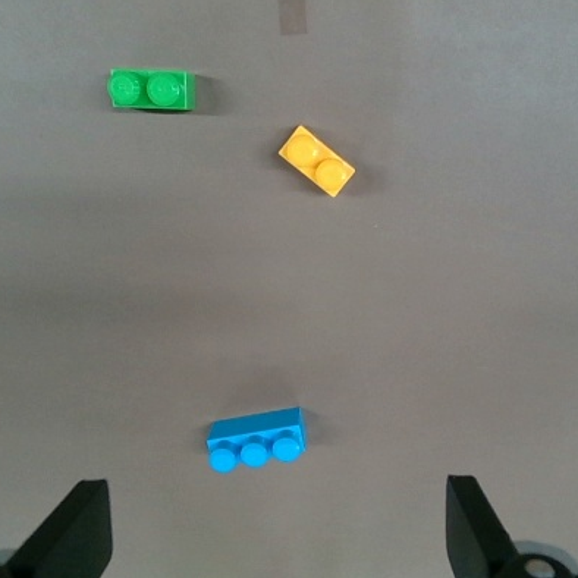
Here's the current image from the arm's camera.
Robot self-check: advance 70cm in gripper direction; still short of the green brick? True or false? False
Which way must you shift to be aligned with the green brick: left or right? left
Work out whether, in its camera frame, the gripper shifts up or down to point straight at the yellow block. up
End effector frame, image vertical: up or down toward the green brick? up
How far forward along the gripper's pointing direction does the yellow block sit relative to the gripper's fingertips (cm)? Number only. 33.4
